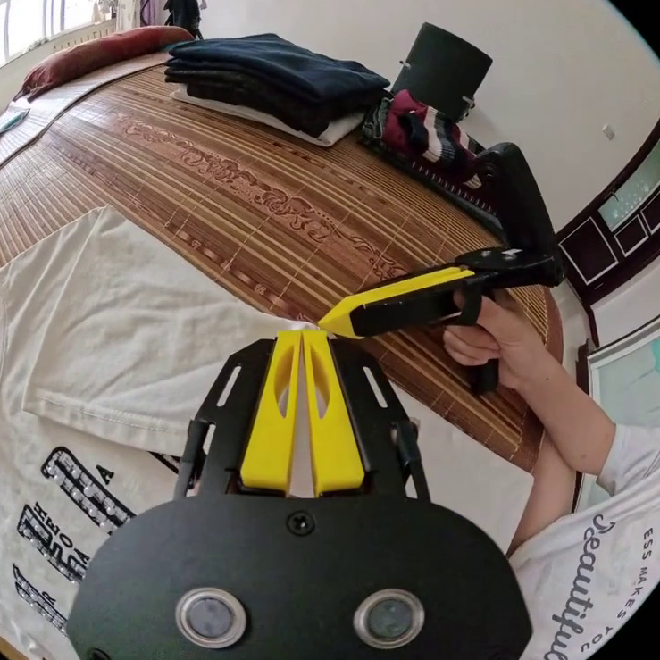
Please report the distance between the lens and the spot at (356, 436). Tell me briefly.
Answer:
Relative to the camera, the spot at (356, 436) sits at a depth of 0.076 m.
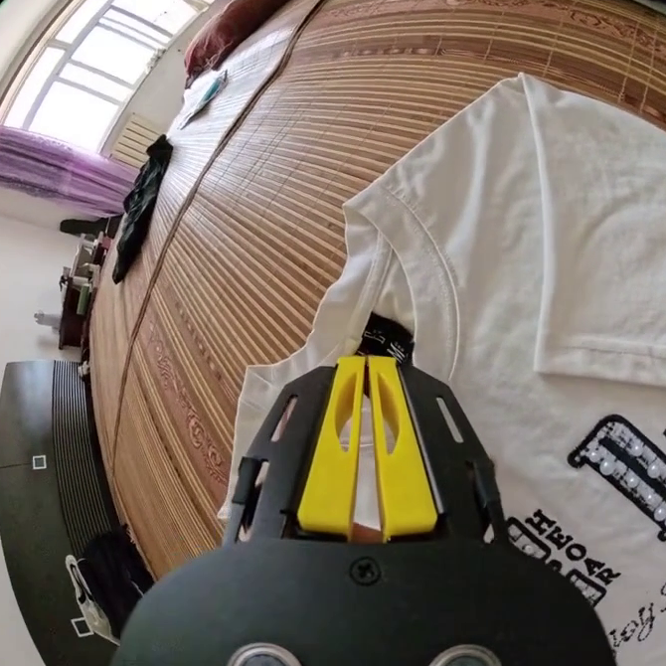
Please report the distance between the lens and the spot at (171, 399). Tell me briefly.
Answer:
Relative to the camera, the spot at (171, 399) sits at a depth of 0.428 m.
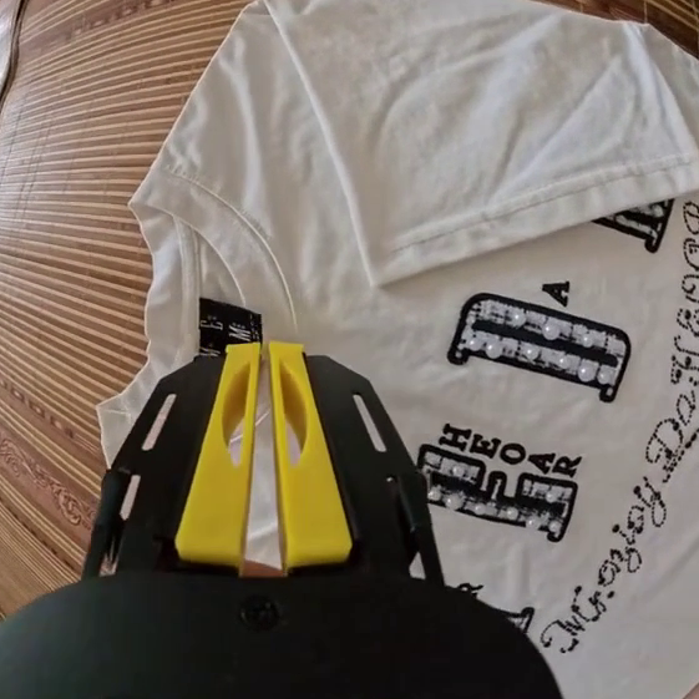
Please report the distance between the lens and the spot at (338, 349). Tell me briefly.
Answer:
Relative to the camera, the spot at (338, 349) sits at a depth of 0.223 m.
